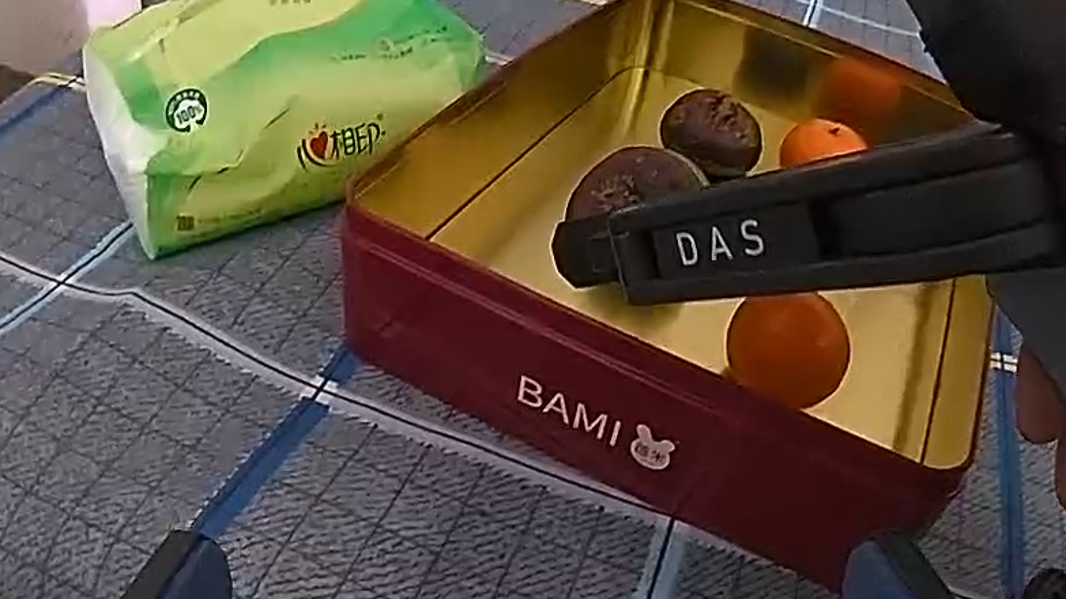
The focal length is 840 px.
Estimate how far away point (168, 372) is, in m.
0.224
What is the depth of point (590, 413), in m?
0.206
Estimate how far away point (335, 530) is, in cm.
19.4
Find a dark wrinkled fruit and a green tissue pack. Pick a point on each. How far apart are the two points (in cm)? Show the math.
Dark wrinkled fruit: at (631, 174), depth: about 24.4 cm
Green tissue pack: at (245, 94), depth: about 25.4 cm
Difference across the image: about 12.6 cm
Depth difference = 25.4 - 24.4 = 1.0 cm
Distance = sqrt(difference across the image^2 + depth difference^2) = sqrt(12.6^2 + 1.0^2) = 12.6 cm
